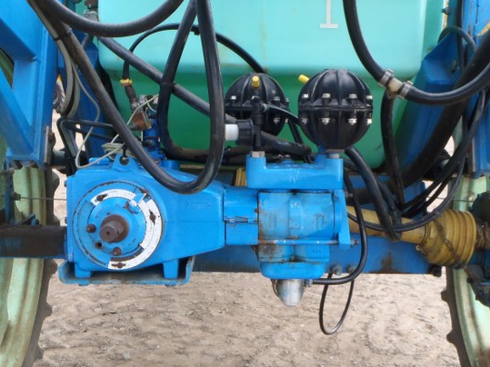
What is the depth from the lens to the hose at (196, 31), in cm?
168.0
